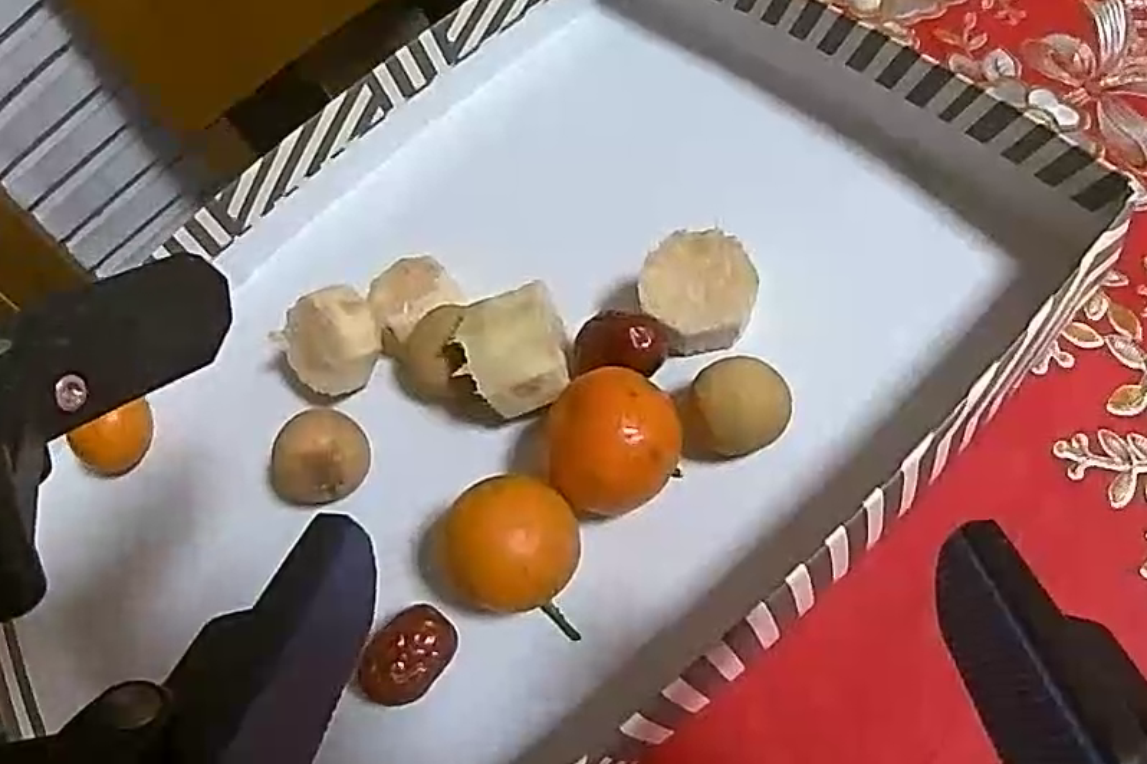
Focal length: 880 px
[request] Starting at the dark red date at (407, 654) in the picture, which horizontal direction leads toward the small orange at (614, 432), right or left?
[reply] right
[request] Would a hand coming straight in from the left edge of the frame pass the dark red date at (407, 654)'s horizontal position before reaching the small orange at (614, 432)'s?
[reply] yes
